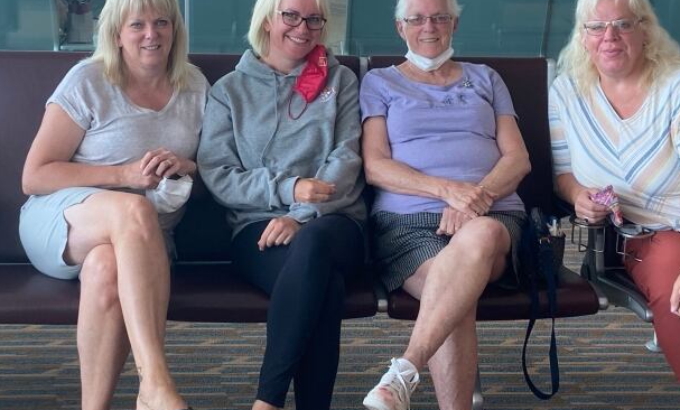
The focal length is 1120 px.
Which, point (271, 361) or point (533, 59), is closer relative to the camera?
point (271, 361)

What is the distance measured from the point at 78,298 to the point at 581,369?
1689 millimetres

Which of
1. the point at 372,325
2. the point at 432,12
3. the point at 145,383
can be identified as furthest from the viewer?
the point at 372,325

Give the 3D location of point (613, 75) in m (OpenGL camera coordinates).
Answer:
(0.76, 0.36, -3.11)

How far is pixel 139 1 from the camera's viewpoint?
3.03 m

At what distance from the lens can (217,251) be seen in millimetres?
3289

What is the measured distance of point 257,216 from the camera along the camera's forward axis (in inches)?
120

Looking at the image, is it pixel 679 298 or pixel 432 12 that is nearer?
pixel 679 298

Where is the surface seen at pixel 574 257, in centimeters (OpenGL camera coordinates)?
(102, -23, -485)

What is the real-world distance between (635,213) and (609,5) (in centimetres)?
57

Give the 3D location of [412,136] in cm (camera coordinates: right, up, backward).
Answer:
(21, 20, -319)

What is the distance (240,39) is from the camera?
22.7ft

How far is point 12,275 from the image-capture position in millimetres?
3029

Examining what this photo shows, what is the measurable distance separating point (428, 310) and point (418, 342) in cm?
8

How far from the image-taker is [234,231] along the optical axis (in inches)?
123

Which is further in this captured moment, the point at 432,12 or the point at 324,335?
the point at 432,12

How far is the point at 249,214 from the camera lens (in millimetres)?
3078

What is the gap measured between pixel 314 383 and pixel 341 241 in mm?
377

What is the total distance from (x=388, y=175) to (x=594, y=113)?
0.60m

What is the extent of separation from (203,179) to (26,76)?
654 mm

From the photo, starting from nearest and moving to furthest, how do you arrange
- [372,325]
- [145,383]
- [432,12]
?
[145,383] → [432,12] → [372,325]

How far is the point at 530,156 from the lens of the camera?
3376mm

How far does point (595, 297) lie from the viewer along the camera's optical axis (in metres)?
2.88
